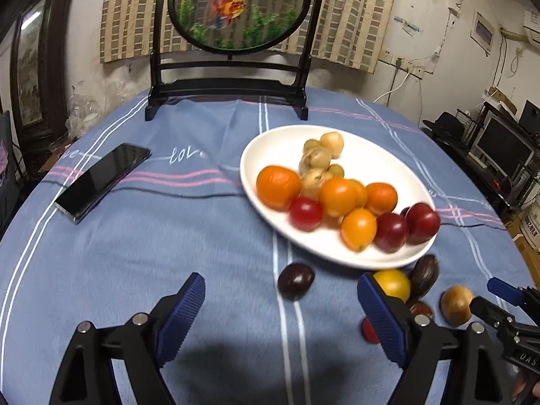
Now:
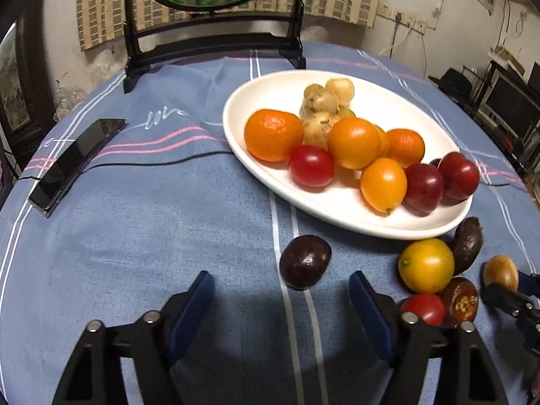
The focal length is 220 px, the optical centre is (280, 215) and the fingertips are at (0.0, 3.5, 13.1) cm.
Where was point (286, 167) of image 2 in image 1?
[286, 212]
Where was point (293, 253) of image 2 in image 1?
[287, 274]
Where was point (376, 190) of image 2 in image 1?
[352, 233]
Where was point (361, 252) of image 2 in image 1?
[338, 277]
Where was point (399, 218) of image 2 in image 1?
[369, 254]
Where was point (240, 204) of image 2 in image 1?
[250, 236]
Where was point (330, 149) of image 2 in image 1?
[319, 201]
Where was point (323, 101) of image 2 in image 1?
[318, 159]
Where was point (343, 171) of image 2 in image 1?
[328, 217]
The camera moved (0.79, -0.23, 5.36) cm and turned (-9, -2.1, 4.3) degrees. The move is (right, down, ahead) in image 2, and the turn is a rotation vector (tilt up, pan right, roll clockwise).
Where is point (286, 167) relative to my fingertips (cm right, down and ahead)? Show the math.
Same point in image 1: (286, 212)
Lens distortion: small
Without the rotation = (286, 212) rotated by (9, 2.1, -4.3) degrees = (293, 176)
Disparity in y = 176 - 167 = 9 px, too small to triangulate
Depth: about 17.1 cm
Right of the camera = (x - centre x) * depth / focal length = (286 - 280) * 17.1 / 220 = 0.5 cm
Down from the camera = (y - centre y) * depth / focal length = (167 - 215) * 17.1 / 220 = -3.7 cm
Offset = (right, down, depth) - fingertips = (0.5, -3.7, 17.1) - (0.0, 3.5, 13.1) = (0.5, -7.2, 4.0) cm
Would closing now pinch that exact spot? no
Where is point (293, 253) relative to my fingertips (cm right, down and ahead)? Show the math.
Same point in image 1: (287, 274)
Lens distortion: too large to triangulate
Depth: about 11.6 cm
Right of the camera = (x - centre x) * depth / focal length = (293 - 280) * 11.6 / 220 = 0.7 cm
Down from the camera = (y - centre y) * depth / focal length = (253 - 215) * 11.6 / 220 = 2.0 cm
Offset = (right, down, depth) - fingertips = (0.7, 2.0, 11.6) - (0.0, 3.5, 13.1) = (0.7, -1.5, -1.5) cm
Would closing now pinch that exact spot? maybe
